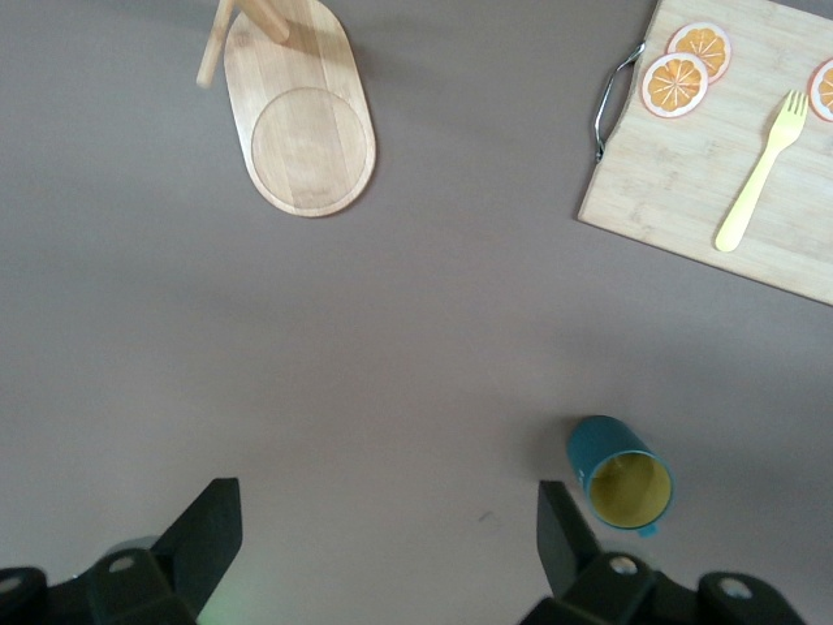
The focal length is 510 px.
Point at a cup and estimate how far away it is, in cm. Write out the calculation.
Position in the image: (626, 481)
Edges: (591, 506), (646, 446)
Apparent span = √((646 - 591)² + (506 - 446)²) = 81 px
Physical span ≈ 8.1 cm
Depth = focal length · physical span / apparent span = 510 · 8.1 / 81 = 51.0 cm
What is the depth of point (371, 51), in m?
0.504
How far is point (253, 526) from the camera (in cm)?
60.8
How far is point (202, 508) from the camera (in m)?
0.129
